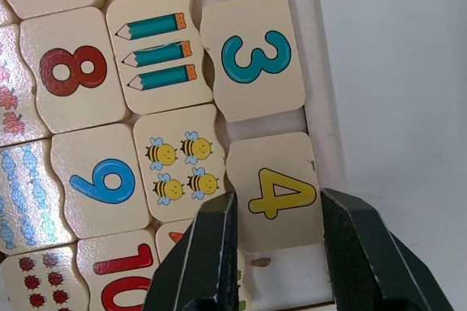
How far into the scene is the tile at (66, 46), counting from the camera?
Roughly 0.099 metres from the viewpoint.
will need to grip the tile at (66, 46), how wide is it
It's about 0.025 metres across.
